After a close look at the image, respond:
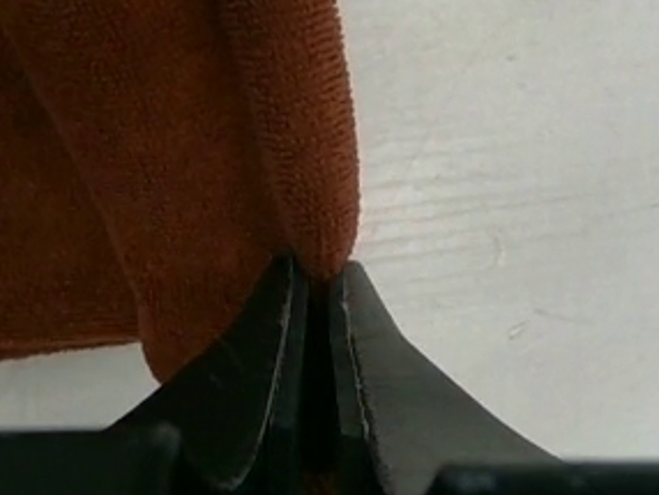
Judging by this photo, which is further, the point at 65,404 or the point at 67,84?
the point at 65,404

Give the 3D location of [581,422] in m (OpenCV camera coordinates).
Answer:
(0.063, 0.043, 0.231)

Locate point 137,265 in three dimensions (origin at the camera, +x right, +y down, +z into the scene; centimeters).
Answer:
(-3.6, 0.3, 17.2)

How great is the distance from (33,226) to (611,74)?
0.132 meters

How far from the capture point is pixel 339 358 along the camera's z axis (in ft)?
0.337

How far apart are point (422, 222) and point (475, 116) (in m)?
0.027

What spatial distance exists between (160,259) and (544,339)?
0.330 ft

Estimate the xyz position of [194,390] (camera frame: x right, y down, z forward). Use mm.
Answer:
(-14, 14, 92)

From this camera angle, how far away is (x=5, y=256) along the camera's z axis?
178 millimetres

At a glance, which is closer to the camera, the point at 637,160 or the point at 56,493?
the point at 56,493

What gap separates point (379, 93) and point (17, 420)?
104 mm

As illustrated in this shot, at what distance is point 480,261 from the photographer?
0.694ft

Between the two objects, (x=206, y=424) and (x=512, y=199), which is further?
(x=512, y=199)

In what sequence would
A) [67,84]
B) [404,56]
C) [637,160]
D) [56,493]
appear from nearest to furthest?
[56,493], [67,84], [404,56], [637,160]

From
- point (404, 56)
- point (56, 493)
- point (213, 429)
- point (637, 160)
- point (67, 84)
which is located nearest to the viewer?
point (56, 493)

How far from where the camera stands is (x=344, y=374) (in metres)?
0.098

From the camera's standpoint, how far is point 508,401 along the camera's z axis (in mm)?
223

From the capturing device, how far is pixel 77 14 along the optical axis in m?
0.156

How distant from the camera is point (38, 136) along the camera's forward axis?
17.2 cm

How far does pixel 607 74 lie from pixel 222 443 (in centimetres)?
15.9

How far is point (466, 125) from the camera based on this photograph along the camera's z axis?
0.201 metres

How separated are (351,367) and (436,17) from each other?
0.115 metres

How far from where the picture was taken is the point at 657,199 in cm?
21.9
